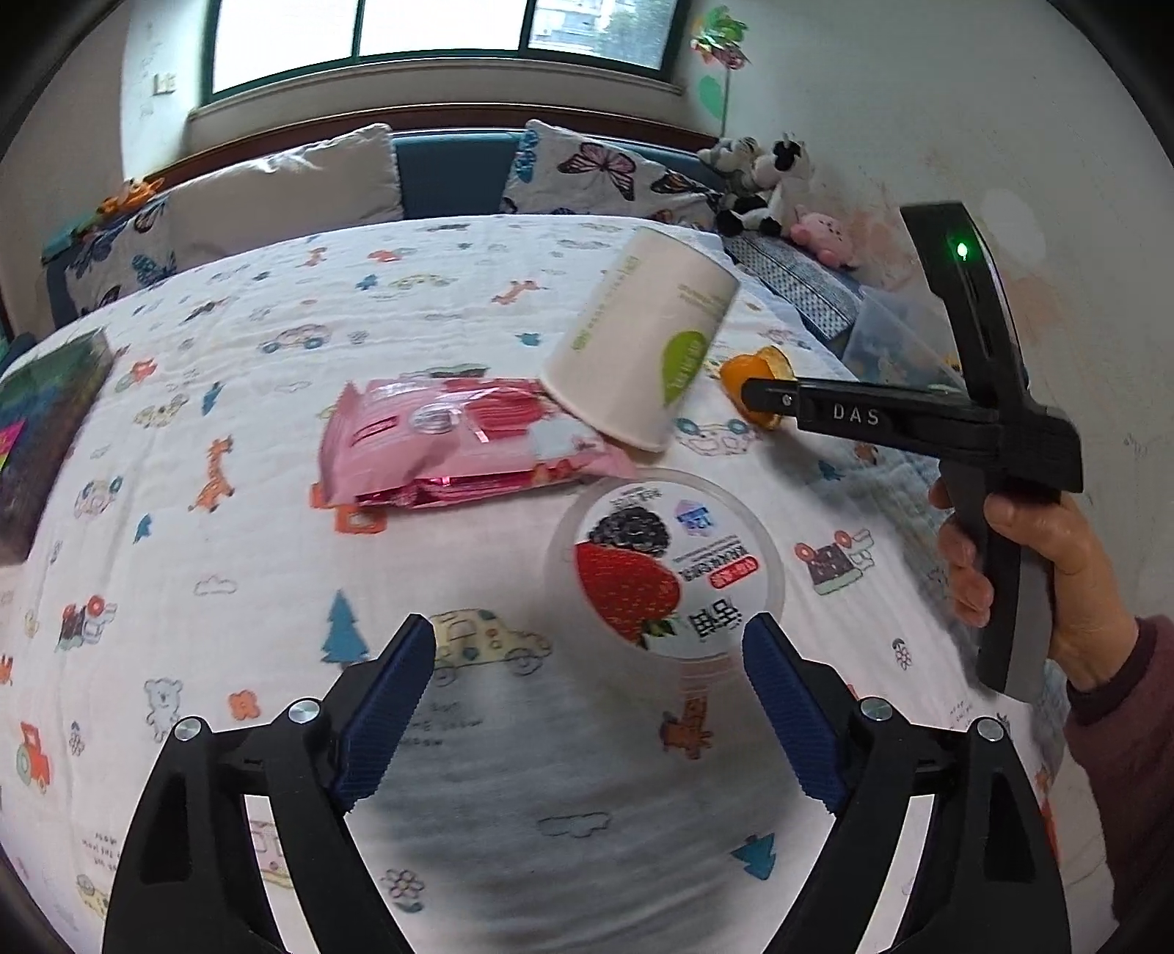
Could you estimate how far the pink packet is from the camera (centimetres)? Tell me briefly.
Around 15.6 centimeters.
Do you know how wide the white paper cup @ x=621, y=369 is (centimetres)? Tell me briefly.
5.4 centimeters or so.
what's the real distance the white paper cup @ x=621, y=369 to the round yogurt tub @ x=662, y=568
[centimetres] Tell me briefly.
Around 7.8 centimeters, point to point.
